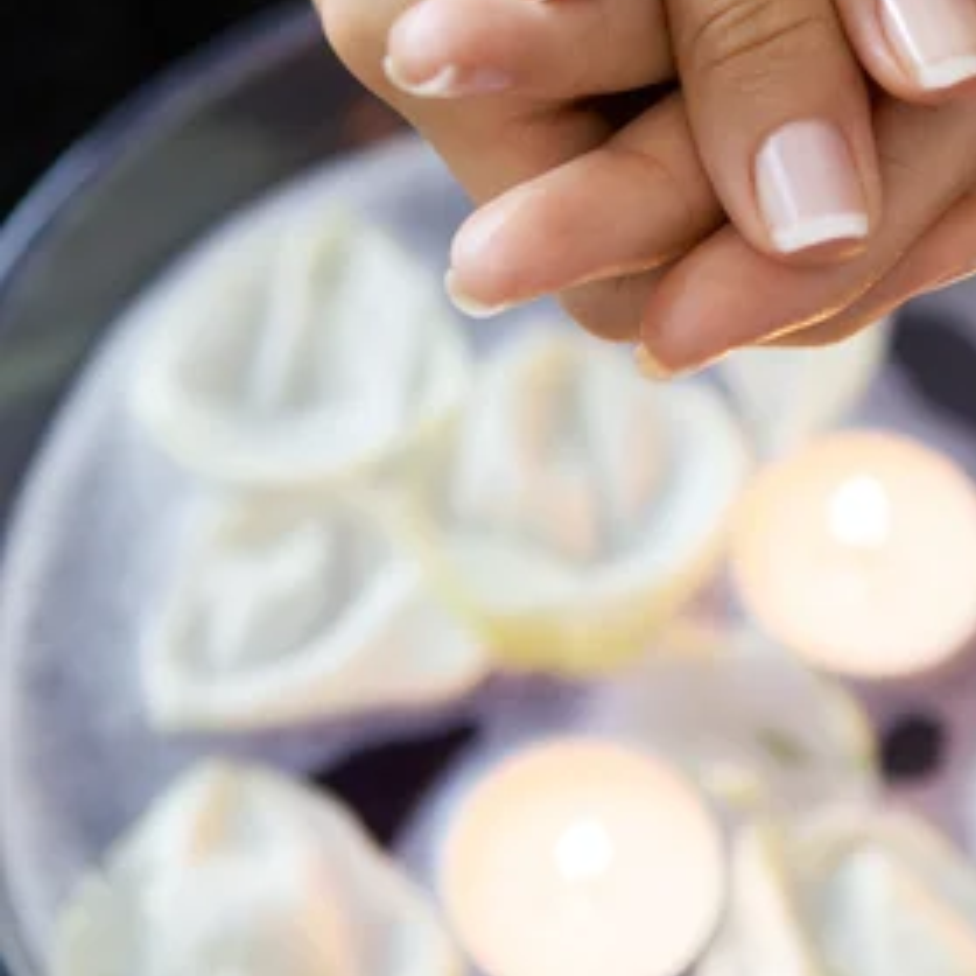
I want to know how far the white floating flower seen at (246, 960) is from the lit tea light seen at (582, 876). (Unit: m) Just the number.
0.048
